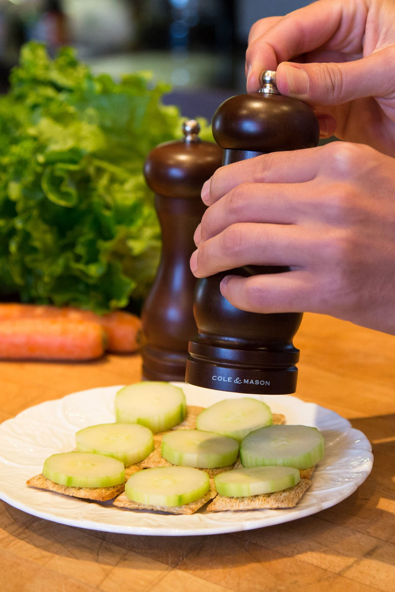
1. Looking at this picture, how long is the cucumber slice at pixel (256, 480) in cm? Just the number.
4.2
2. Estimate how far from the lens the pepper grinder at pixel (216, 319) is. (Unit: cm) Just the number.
51.5
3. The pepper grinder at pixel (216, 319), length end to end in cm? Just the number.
16.3
